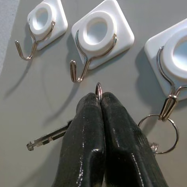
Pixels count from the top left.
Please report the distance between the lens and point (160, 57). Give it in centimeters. approximately 9.7 cm
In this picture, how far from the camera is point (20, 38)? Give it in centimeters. approximately 16.9 cm
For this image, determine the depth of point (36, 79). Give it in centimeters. approximately 15.4 cm
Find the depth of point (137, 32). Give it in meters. approximately 0.110 m
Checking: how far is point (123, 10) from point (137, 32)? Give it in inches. approximately 0.8 in
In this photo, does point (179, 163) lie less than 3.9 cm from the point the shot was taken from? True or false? false
